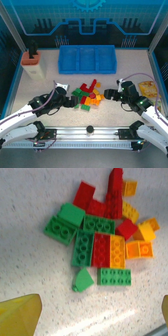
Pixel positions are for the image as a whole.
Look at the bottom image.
the flat green brick seen at column 114, row 276 depth: 253 mm
the flat green brick seen at column 114, row 276 lateral offset from jaws: 24 mm right
